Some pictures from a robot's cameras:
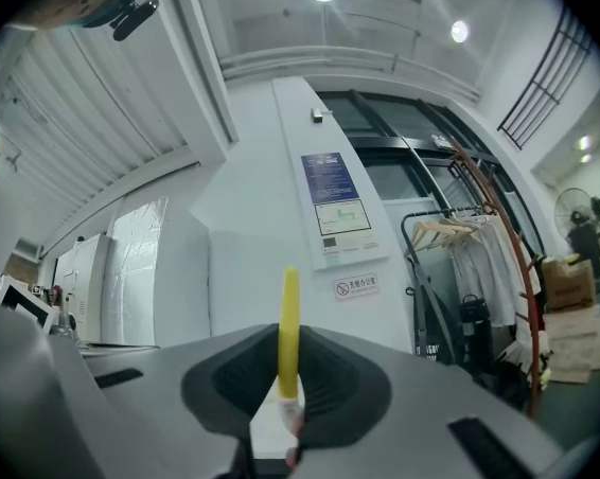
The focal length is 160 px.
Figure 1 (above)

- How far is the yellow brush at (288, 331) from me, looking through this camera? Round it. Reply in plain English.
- Looking through the camera, the yellow brush at (288, 331) is about 10 cm away.
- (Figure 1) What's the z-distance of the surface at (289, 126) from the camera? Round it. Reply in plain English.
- As far as I can tell, the surface at (289, 126) is 138 cm from the camera.
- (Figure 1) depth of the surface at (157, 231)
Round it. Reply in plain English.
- The surface at (157, 231) sits 51 cm from the camera.
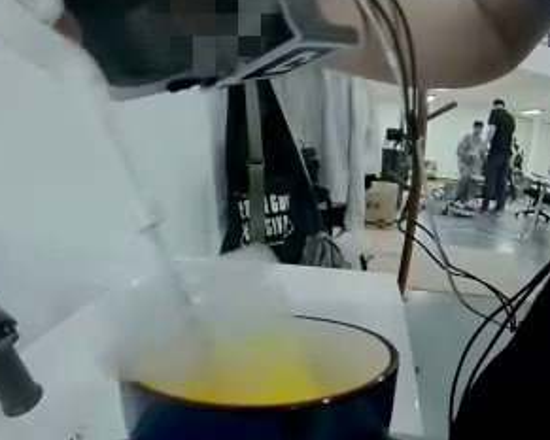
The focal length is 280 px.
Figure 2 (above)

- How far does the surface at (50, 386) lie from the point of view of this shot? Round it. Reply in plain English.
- Measured from the camera, the surface at (50, 386) is 20 cm away.
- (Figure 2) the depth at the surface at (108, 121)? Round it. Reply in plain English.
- From where the picture was taken, the surface at (108, 121) is about 41 cm away.
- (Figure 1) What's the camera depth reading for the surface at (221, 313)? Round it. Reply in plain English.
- The range from the camera to the surface at (221, 313) is 75 cm.
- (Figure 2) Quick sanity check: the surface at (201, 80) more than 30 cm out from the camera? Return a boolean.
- False
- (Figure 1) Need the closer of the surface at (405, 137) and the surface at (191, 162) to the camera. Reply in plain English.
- Comparing how far the surface at (405, 137) and the surface at (191, 162) are from the camera, the nearer is the surface at (191, 162).
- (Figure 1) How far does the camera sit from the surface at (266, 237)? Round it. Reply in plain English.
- Relative to the camera, the surface at (266, 237) sits at a depth of 93 cm.
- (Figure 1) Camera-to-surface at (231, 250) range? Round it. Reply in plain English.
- The surface at (231, 250) lies at roughly 90 cm from the camera.
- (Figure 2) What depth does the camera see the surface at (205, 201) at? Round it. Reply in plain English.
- Looking through the camera, the surface at (205, 201) is about 65 cm away.
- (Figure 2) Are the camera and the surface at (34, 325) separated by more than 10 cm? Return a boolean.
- True
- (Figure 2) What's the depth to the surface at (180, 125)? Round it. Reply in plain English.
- From where the picture was taken, the surface at (180, 125) is about 57 cm away.
